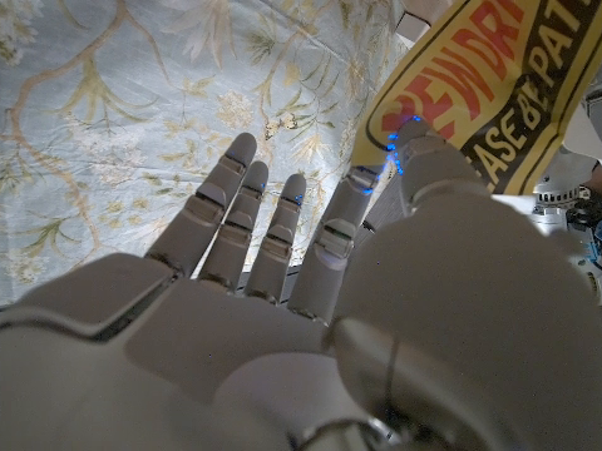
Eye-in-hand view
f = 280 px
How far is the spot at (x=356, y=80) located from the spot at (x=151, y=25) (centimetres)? Best guess: 47.3 cm.
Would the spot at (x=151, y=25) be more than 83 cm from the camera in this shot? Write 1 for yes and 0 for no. 0
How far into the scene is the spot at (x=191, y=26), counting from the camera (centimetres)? The depth is 42.1 cm.
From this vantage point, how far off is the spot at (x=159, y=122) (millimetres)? Its depth is about 485 mm.
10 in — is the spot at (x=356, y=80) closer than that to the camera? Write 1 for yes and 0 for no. 0
